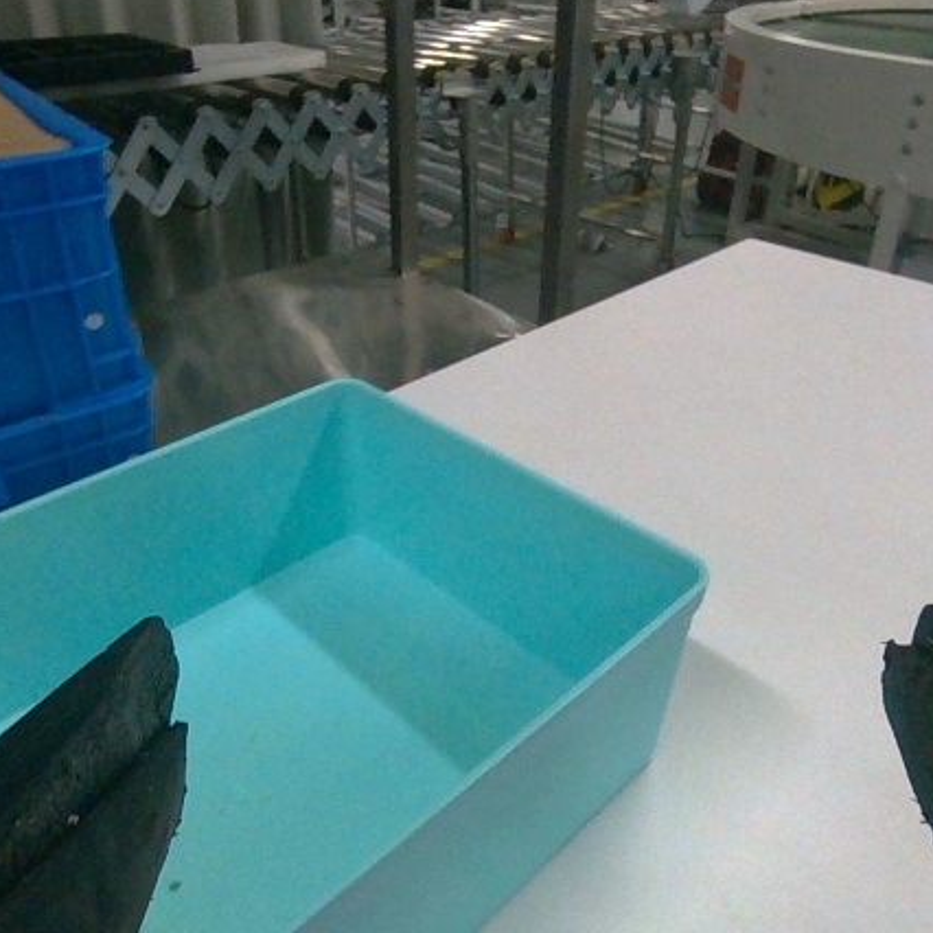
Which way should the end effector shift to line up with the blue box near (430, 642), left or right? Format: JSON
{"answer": "left"}

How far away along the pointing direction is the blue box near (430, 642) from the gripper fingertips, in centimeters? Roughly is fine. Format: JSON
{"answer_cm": 26}

